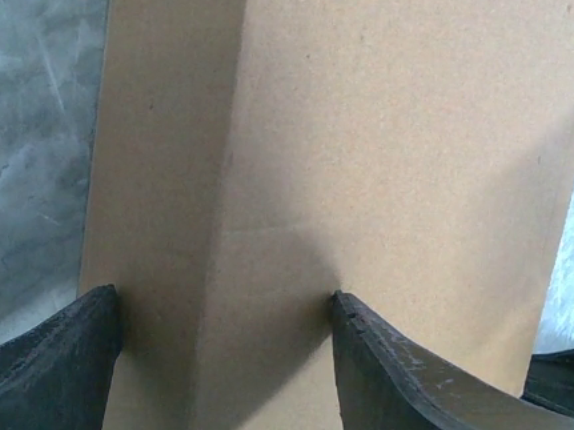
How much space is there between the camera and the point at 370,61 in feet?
0.453

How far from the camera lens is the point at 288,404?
14.7 cm

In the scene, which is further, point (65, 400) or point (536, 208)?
point (536, 208)

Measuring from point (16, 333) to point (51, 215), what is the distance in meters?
0.035

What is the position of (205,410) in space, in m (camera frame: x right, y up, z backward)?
(-0.019, -0.044, -0.128)

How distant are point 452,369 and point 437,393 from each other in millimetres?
14

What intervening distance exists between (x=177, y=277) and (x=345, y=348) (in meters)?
0.040

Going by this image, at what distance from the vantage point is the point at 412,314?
176 mm

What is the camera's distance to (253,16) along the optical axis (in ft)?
0.372

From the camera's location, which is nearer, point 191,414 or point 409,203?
point 191,414

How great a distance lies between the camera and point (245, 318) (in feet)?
0.426

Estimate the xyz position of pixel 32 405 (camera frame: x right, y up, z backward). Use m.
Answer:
(-0.039, -0.029, -0.084)

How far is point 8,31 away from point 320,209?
88mm

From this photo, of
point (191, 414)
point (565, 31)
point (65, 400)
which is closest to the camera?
point (65, 400)

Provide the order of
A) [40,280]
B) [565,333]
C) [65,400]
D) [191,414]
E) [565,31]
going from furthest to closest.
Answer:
[565,333], [565,31], [40,280], [191,414], [65,400]

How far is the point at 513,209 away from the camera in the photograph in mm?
206

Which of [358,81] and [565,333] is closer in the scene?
[358,81]

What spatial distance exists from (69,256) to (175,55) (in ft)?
0.225

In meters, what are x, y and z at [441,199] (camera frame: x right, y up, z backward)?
(0.045, 0.005, -0.173)

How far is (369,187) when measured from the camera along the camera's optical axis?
0.488 ft

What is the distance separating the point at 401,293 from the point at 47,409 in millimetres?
108

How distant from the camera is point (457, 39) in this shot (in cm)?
16.0

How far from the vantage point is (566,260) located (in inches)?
17.01
